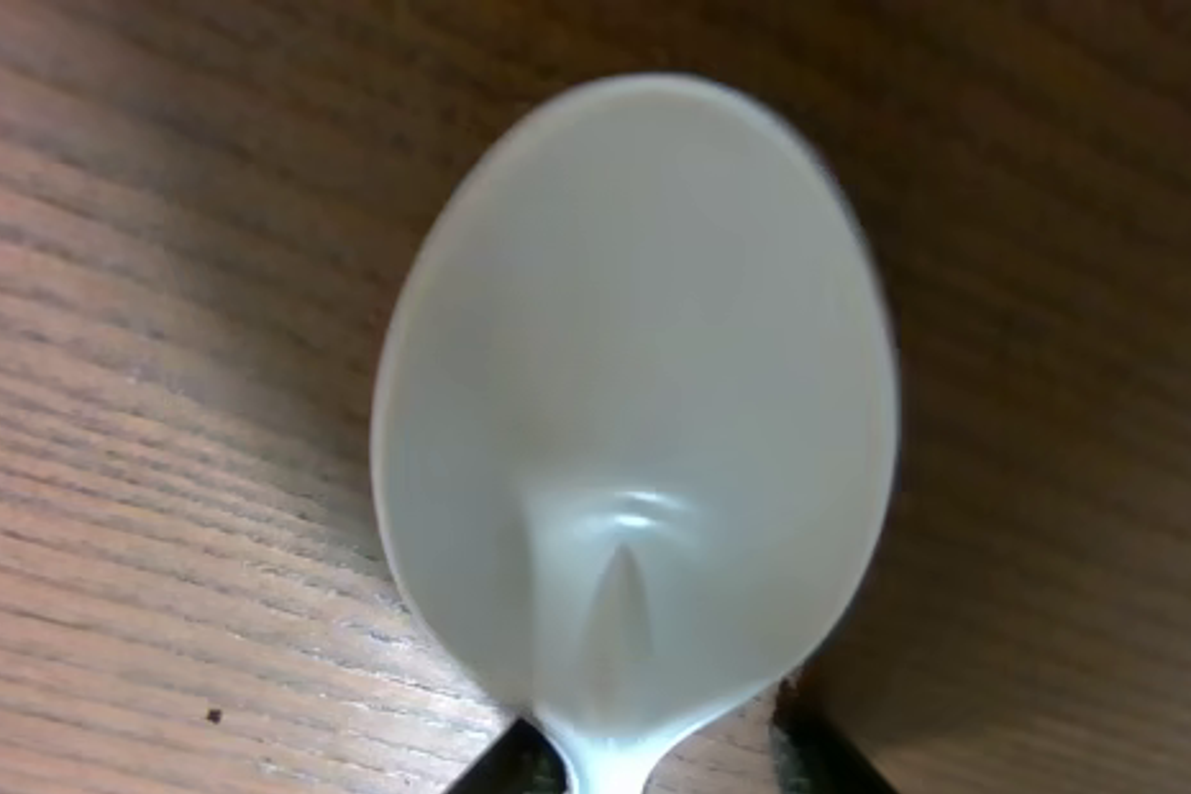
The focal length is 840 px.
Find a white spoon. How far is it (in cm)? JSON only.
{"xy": [636, 423], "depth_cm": 6.7}
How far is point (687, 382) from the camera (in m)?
0.07
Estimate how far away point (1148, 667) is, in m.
0.09
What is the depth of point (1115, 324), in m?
0.07
